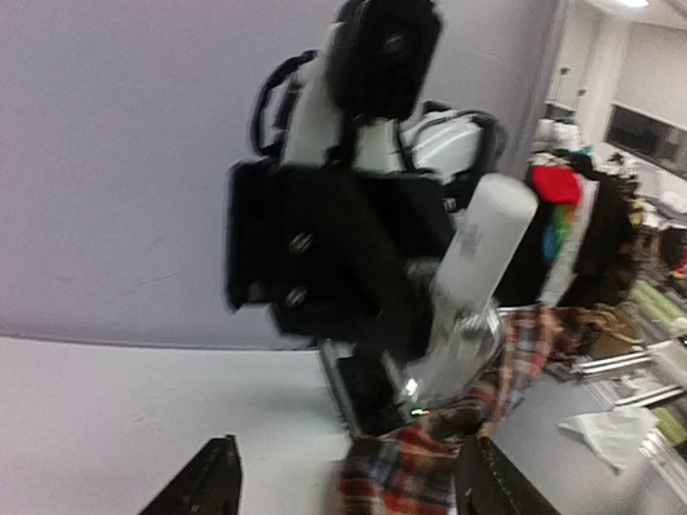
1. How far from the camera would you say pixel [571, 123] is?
roughly 187.7cm
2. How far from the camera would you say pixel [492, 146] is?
roughly 46.2cm
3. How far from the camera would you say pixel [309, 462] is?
roughly 55.8cm
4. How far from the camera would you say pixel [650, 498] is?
roughly 52.8cm
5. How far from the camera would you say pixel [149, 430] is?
roughly 54.2cm
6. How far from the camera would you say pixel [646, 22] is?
roughly 354.7cm
